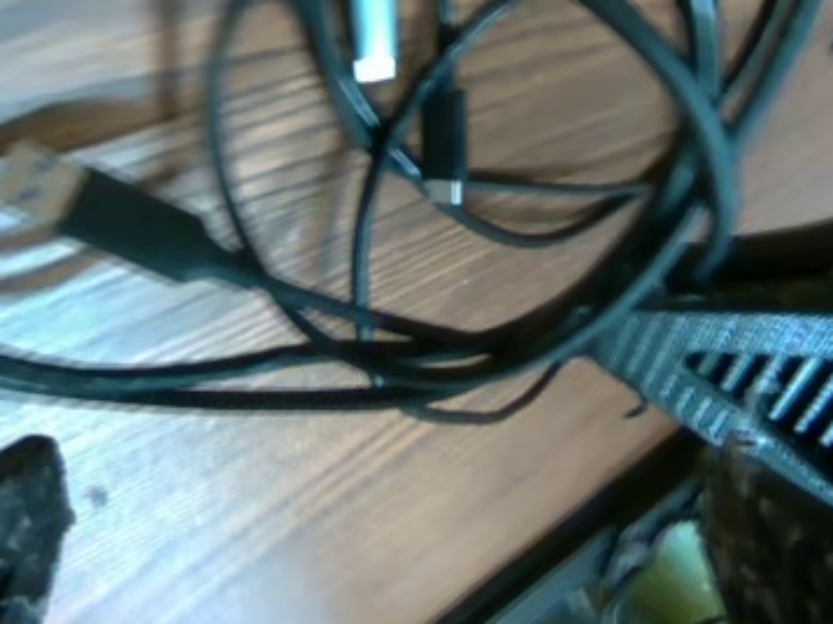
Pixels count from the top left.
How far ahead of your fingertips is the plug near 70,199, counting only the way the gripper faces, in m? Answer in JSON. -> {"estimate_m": 0.056}
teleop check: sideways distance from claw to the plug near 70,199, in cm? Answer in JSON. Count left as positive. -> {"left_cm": 6.0}
